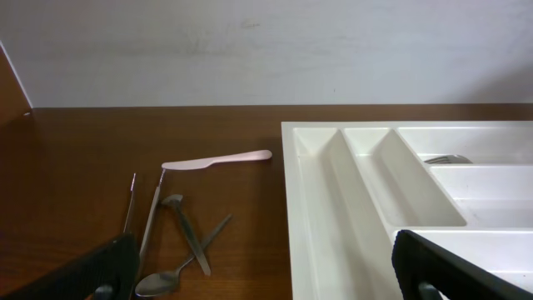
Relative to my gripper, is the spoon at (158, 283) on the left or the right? Left.
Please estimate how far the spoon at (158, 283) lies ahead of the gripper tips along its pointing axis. 105mm.
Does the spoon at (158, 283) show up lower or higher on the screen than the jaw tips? Lower.
